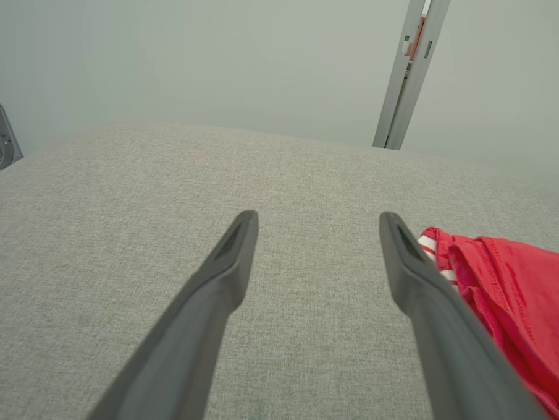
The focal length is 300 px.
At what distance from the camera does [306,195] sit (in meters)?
0.31

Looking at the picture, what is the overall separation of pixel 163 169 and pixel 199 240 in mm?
126

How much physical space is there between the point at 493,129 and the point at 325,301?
73.5cm

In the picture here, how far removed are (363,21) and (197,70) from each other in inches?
15.16

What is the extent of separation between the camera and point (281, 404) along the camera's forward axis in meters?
0.17

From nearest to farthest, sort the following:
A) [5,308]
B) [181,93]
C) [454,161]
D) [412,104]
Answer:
[5,308]
[454,161]
[412,104]
[181,93]

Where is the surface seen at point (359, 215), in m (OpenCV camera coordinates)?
(0.079, 0.005, 0.288)

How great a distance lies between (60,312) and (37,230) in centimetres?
9.5

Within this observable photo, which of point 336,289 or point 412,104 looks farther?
point 412,104

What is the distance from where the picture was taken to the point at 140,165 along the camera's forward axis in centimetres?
34.4

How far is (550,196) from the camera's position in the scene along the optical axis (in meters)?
0.36

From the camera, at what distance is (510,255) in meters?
0.19

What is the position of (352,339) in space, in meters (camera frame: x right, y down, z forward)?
(0.048, 0.084, 0.192)

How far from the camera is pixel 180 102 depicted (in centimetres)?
75.6

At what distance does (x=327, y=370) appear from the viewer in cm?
17.8

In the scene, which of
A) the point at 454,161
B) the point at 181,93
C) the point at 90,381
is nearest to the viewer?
the point at 90,381

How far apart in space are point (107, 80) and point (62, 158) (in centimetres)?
49.1

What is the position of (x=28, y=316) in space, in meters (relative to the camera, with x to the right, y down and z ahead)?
(-0.158, 0.067, 0.199)

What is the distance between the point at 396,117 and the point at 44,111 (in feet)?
2.98

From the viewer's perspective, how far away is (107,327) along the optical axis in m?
0.20

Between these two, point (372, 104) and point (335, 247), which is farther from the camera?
point (372, 104)

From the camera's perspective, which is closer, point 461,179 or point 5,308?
point 5,308

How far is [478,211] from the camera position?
30.8 centimetres
